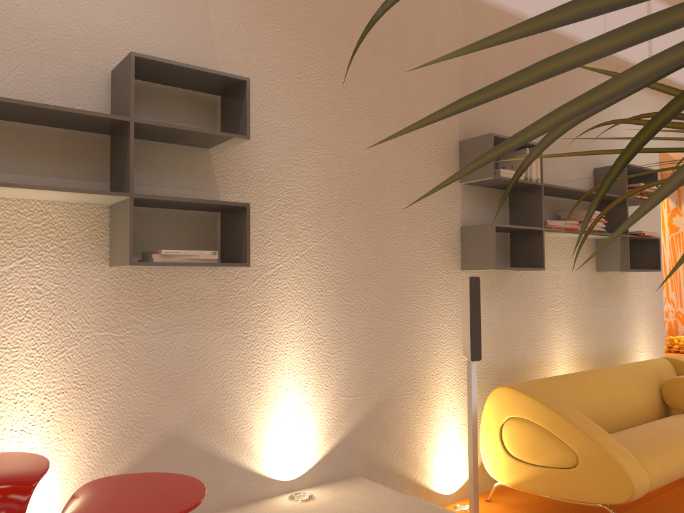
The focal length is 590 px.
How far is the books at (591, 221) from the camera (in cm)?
411.3
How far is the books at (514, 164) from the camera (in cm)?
372.9
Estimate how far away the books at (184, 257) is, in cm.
236.7
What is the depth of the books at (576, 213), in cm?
412.1
